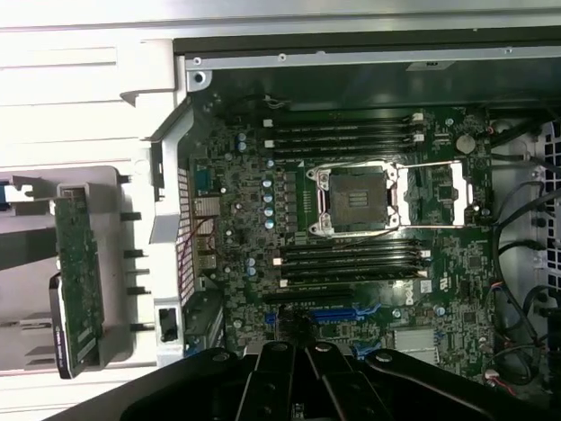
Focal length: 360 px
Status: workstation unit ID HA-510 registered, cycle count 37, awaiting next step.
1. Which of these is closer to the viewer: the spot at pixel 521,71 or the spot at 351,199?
spot at pixel 521,71
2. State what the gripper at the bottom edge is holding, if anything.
Nothing clearly visible
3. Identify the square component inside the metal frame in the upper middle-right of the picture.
It is a CPU socket with its metal retention frame open.
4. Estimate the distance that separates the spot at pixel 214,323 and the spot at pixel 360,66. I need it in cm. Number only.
22.5
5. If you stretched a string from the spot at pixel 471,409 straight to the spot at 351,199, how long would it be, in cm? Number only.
28.9
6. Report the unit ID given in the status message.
HA-510
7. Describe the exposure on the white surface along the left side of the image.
Very bright, partly overexposed
